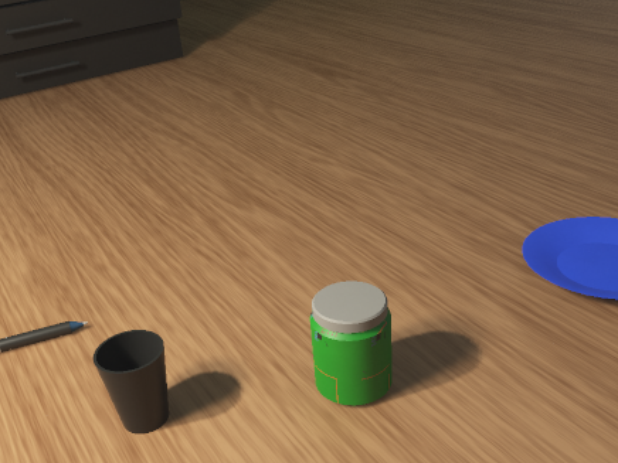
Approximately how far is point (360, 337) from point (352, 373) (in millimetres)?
44

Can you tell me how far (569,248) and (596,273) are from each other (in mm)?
69

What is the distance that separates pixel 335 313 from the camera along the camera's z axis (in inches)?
27.46

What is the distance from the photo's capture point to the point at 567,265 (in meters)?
0.941

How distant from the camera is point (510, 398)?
731mm

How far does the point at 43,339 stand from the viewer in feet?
2.863

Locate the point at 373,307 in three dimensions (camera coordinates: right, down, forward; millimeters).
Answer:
(64, 77, 701)

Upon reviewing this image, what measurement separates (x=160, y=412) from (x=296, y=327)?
0.705ft

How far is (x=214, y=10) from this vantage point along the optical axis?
268.8 cm

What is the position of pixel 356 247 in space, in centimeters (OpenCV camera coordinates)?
(6.9, 2.3, 103.4)

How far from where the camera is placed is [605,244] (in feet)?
3.221

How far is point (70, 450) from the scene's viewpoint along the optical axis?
27.78 inches

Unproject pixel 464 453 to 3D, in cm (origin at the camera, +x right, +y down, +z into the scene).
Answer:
(14.8, 21.3, 66.8)

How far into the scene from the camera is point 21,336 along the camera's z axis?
0.866 meters

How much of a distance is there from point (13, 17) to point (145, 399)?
1.399 meters

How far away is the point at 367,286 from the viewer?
736 mm
